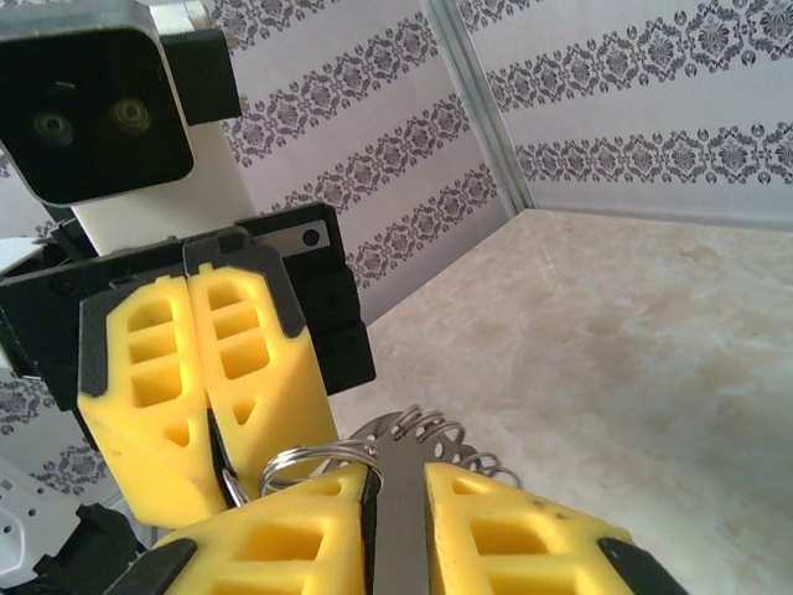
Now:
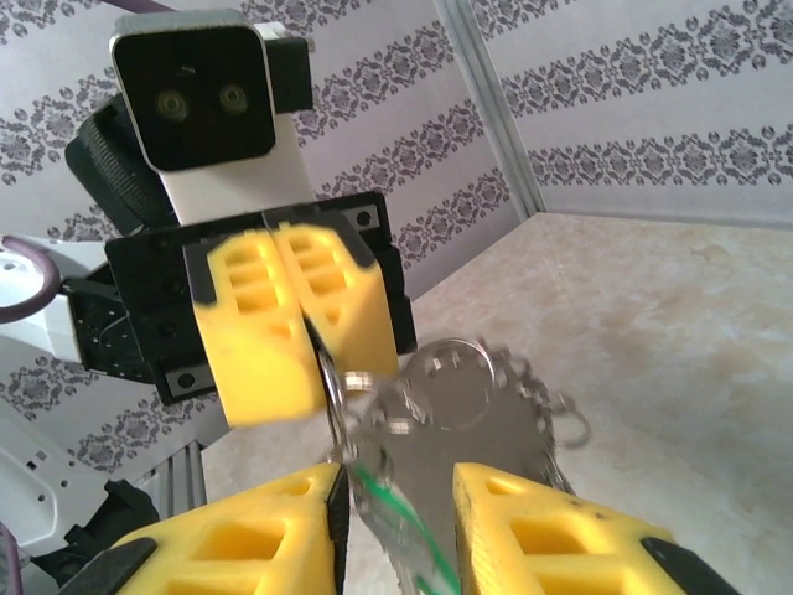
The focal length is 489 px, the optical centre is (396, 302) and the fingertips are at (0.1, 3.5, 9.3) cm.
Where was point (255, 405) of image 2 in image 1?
[158, 508]
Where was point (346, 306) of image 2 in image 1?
[261, 394]
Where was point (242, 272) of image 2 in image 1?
[146, 339]
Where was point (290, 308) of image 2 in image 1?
[194, 397]
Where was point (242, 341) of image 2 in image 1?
[132, 445]
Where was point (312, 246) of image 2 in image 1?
[236, 297]
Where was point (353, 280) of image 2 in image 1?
[276, 352]
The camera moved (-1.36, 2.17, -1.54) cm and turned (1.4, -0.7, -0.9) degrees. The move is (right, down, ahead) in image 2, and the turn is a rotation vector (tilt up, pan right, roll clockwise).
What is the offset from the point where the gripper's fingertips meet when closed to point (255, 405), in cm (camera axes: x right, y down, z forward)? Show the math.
Match in image 1: (158, 508)
Lens distortion: small
Without the rotation = (158, 508) rotated by (-1.4, 0.7, 0.9) degrees = (160, 517)
Shift in y = 517 − 405 = 112 px
Pixels from centre = 517 − 302 = 215 px
Depth = (focal length × move down − pixels from centre × move ahead) / shift = (489 × 2.17 − 215 × (-1.54)) / 112 = (1061.13 − (-331.1)) / 112 = 1392.23 / 112 = 12.4 cm
Right of the camera = (x − centre x) × depth / focal length = (255 − 396) × 12.4 / 489 = -3.6 cm
Down from the camera = (y − centre y) × depth / focal length = (405 − 302) × 12.4 / 489 = 2.6 cm
From the fingertips = (right, down, depth) − fingertips = (-3.6, 2.6, 12.4) − (0.1, 3.5, 9.3) = (-3.7, -0.9, 3.1) cm
Would the fingertips close on that exact spot? no
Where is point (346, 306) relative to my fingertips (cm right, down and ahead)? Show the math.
Match in image 1: (261, 394)
Lens distortion: small
Without the rotation = (261, 394) rotated by (-1.4, 0.7, 0.9) degrees = (265, 404)
Shift in y = 404 − 306 = 98 px
Pixels from centre = 404 − 302 = 102 px
Depth = (focal length × move down − pixels from centre × move ahead) / shift = (489 × 2.17 − 102 × (-1.54)) / 98 = (1061.13 − (-157.08)) / 98 = 1218.21 / 98 = 12.4 cm
Right of the camera = (x − centre x) × depth / focal length = (346 − 396) × 12.4 / 489 = -1.3 cm
Down from the camera = (y − centre y) × depth / focal length = (306 − 302) × 12.4 / 489 = 0.1 cm
From the fingertips = (right, down, depth) − fingertips = (-1.3, 0.1, 12.4) − (0.1, 3.5, 9.3) = (-1.4, -3.4, 3.1) cm
Would the fingertips close on that exact spot? no
